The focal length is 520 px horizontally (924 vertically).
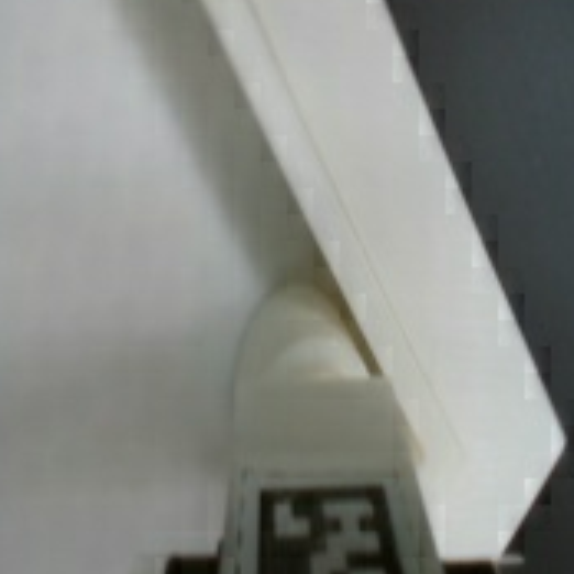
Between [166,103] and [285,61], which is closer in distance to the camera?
[285,61]

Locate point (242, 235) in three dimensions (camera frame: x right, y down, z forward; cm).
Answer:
(-1.1, -0.7, 13.3)

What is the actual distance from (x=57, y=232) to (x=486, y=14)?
113 millimetres

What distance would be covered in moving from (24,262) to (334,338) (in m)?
0.074

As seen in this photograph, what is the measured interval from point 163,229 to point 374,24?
0.190ft

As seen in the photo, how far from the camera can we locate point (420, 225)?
113 millimetres

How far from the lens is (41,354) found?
0.424 ft

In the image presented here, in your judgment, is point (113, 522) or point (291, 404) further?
point (113, 522)

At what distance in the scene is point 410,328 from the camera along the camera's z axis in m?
0.116

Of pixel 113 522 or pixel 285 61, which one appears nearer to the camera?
pixel 285 61

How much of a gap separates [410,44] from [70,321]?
94mm

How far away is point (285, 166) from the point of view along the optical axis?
0.350 ft

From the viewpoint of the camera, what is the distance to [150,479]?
138 millimetres

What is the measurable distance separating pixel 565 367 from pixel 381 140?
8.7cm

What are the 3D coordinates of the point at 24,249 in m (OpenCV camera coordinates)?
(-0.062, -0.005, 0.125)

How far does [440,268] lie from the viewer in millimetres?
115

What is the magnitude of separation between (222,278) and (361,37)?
50 millimetres

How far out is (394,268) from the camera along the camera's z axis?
11.4 cm

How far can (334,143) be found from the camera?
107 millimetres

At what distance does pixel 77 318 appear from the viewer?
12.9 cm

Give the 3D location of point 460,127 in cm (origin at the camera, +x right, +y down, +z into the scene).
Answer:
(4.7, -2.4, 14.1)
